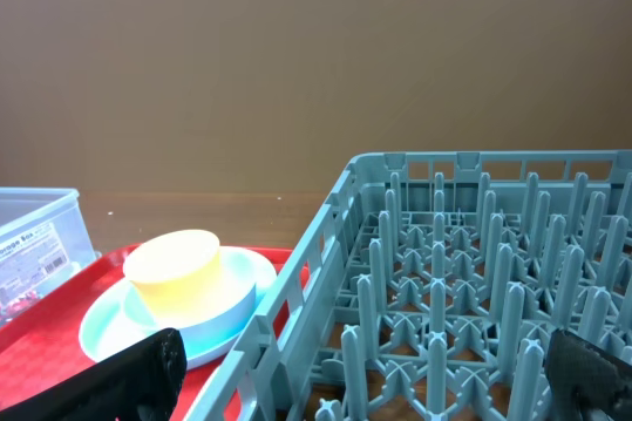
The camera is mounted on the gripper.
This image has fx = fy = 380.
Quick check: fingertips to the red tray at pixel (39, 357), along the approach axis, how far? No need to be exact. Tell me briefly. Roughly 19 centimeters.
Gripper needs to face the red tray. What's the shift across and up/down? No need to be exact. Answer in a sentence. The offset is 31 centimeters left and 20 centimeters down.
